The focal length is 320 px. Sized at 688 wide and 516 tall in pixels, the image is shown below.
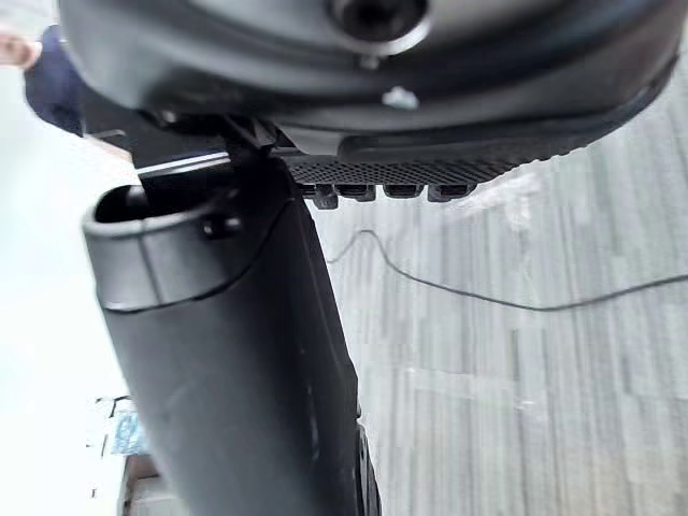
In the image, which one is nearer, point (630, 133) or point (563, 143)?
point (563, 143)

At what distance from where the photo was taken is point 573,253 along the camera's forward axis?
702 millimetres

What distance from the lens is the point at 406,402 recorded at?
3.664ft

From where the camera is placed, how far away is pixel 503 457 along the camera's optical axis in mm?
776

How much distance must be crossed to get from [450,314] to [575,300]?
1.176 ft

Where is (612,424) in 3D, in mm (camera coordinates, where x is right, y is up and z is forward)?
(486, -300, 594)

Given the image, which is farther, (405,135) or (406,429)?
(406,429)

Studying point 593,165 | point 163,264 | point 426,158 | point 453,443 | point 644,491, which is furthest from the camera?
point 453,443

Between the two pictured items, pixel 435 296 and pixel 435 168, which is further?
pixel 435 296

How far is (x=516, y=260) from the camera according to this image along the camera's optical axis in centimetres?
82.1

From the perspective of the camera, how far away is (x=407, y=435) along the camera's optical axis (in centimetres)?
108.7

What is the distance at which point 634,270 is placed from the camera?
1.972 feet

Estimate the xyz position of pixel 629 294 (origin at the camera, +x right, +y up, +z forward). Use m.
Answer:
(0.522, -0.060, 0.602)

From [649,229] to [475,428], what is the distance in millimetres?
607

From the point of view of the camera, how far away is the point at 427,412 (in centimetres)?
102.3

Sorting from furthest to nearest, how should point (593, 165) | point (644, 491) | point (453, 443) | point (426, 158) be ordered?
point (453, 443), point (593, 165), point (644, 491), point (426, 158)

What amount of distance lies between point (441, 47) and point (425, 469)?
1177mm

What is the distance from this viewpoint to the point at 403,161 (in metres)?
0.077

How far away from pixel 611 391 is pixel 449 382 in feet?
1.374

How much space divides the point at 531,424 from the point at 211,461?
860 millimetres

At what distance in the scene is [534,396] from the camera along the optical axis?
0.730 m

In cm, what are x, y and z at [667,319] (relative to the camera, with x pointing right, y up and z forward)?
(54.3, -9.9, 54.7)

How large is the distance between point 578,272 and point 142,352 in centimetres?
81.9
